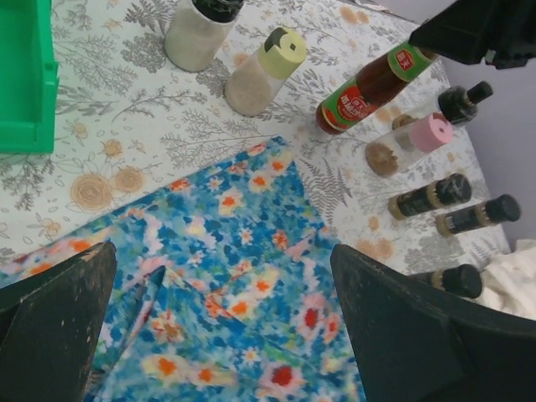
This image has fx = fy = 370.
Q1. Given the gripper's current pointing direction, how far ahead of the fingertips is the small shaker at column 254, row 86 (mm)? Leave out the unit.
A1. 316

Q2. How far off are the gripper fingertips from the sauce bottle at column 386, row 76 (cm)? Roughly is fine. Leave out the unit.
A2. 36

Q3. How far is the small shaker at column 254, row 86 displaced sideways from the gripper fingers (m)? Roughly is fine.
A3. 0.03 right

